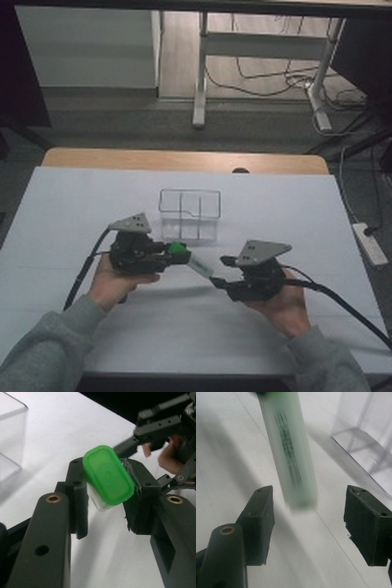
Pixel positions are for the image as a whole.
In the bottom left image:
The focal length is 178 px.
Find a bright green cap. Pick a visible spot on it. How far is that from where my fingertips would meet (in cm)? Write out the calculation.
Where the fingertips would meet: pixel (100, 482), depth ≈ 10.8 cm
Bright green cap: pixel (108, 479), depth ≈ 8.4 cm
Forward = object depth − fingertip depth = 8.4 − 10.8 = -2.4 cm
Right of the fingertips ≈ 0.3 cm
Down from the fingertips ≈ -0.1 cm
Total distance = √(forward² + right² + down²) = √((-2.4)² + 0.3² + (-0.1)²) = 2.4 cm
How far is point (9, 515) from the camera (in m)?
0.189
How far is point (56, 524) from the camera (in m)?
0.061
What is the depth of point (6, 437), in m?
0.175
